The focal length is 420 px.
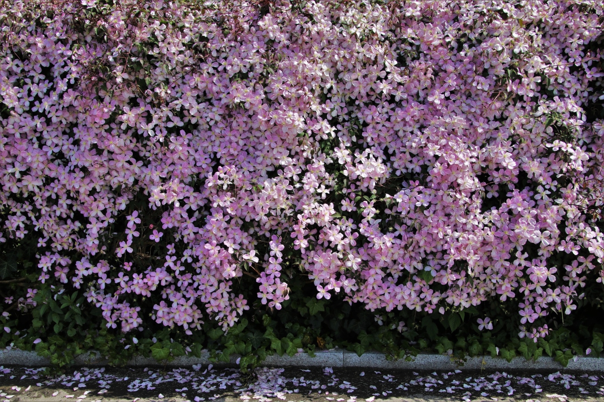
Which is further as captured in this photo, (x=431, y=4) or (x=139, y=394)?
(x=431, y=4)

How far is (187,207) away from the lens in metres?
3.21

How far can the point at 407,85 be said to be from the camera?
11.5 feet

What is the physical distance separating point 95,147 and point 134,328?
1.49m

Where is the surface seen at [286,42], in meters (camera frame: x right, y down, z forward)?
(-0.13, -1.27, 3.40)

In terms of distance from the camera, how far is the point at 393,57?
139 inches

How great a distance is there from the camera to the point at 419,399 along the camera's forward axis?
117 inches

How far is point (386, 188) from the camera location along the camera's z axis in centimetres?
337

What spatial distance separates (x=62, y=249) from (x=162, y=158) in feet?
3.89

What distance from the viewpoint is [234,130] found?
3354 mm

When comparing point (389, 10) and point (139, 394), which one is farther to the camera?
point (389, 10)

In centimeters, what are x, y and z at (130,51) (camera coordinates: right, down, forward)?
(-131, -115, 324)

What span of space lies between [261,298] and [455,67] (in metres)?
2.48

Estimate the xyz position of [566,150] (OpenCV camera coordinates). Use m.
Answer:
(2.03, -0.39, 3.27)

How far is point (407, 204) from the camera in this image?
318cm

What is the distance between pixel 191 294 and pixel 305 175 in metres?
1.27

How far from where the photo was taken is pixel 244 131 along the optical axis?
133 inches

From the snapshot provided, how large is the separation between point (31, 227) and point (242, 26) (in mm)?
2415

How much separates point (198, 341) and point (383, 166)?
2.00m

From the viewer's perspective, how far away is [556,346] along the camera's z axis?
11.1 ft
